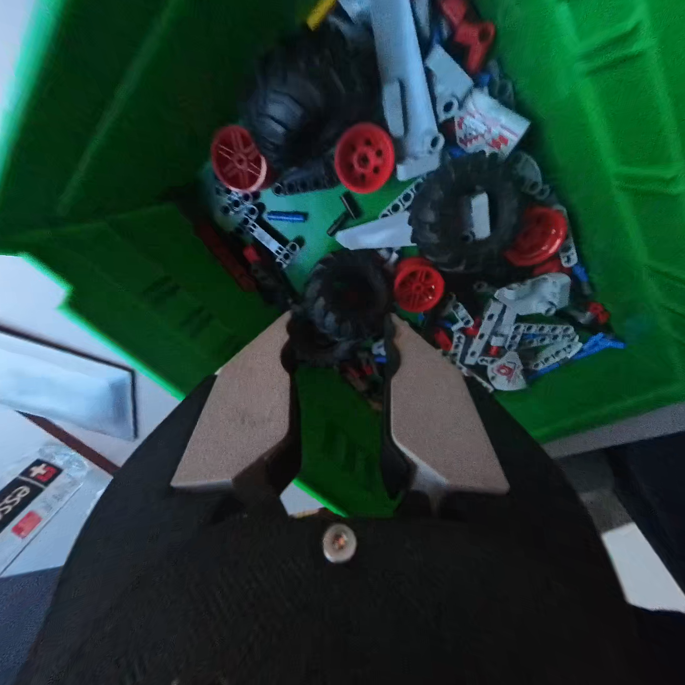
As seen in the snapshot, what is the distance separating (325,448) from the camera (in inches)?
7.47

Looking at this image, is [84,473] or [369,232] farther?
[84,473]

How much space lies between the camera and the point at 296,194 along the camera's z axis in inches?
6.92

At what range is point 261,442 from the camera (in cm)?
7.1

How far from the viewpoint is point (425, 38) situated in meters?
0.126

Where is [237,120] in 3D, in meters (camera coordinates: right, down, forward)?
(-0.057, -0.121, 0.157)

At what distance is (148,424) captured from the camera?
31.8 cm

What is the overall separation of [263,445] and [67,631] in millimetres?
40

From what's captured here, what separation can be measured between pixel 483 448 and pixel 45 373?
1.268 ft

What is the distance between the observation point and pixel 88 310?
0.123 m

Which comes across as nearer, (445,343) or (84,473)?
(445,343)

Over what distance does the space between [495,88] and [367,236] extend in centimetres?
9.0

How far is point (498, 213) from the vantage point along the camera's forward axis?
145 millimetres

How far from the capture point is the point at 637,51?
82mm

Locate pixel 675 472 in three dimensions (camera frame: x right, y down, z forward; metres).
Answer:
(0.307, 0.120, 0.265)

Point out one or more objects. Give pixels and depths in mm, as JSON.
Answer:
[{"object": "green bin", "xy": [578, 155], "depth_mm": 126}]

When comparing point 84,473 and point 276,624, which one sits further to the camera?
point 84,473

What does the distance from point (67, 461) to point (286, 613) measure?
1.477 ft
